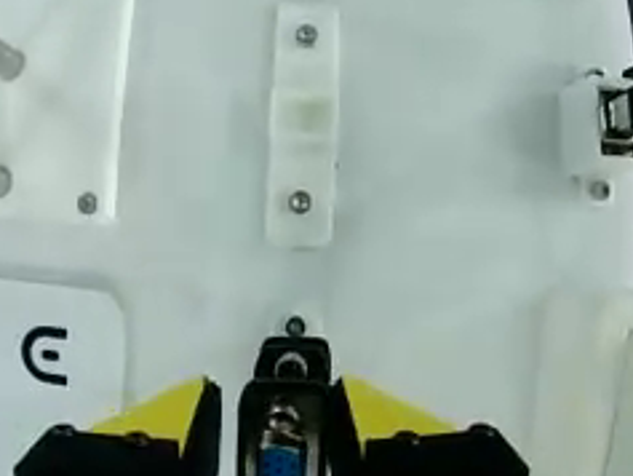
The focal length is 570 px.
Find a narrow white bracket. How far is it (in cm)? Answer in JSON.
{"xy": [308, 30], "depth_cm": 13.5}
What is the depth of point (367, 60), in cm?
13.8
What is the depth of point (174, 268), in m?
0.133
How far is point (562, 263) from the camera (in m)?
0.134
